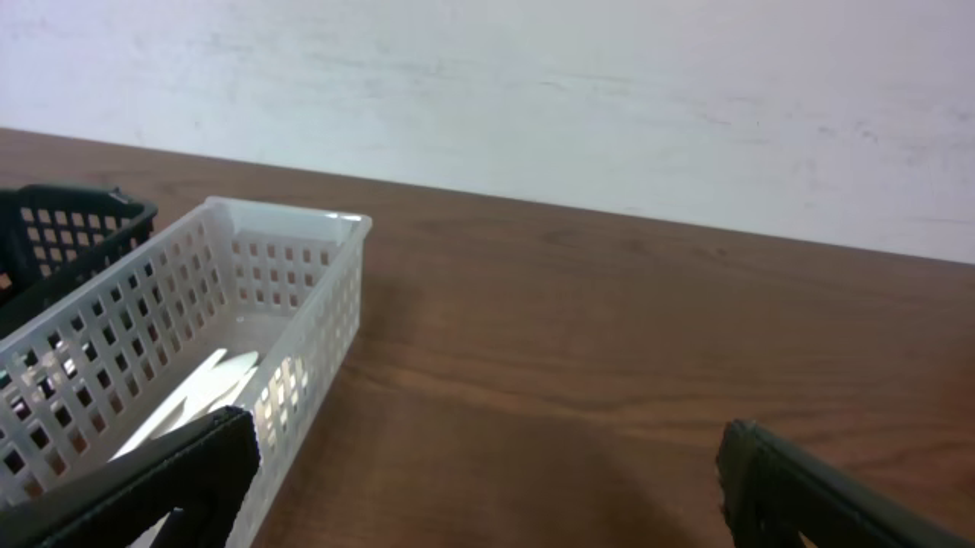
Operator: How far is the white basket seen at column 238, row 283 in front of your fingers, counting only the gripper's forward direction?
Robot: 26.1cm along the approach axis.
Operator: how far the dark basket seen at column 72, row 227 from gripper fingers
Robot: The dark basket seen at column 72, row 227 is 39.1cm away.
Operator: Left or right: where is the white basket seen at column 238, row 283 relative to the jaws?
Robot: It's left for the white basket seen at column 238, row 283.
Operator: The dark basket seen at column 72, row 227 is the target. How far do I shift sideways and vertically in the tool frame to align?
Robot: You'd move 29.3cm to the left and 4.4cm down.
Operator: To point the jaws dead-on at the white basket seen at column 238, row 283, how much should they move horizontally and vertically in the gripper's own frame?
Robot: Move 18.6cm to the left and 9.2cm down.
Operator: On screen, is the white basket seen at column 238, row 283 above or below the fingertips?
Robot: In the camera image, the white basket seen at column 238, row 283 is above the fingertips.
